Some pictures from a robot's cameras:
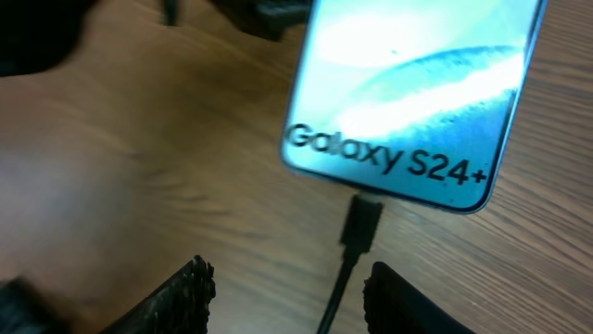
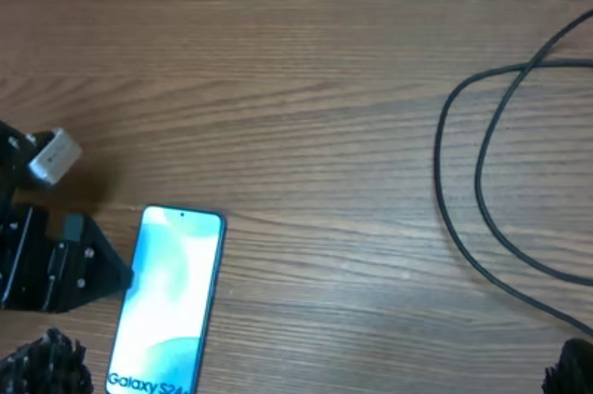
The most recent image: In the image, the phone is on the left.
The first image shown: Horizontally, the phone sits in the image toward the right.
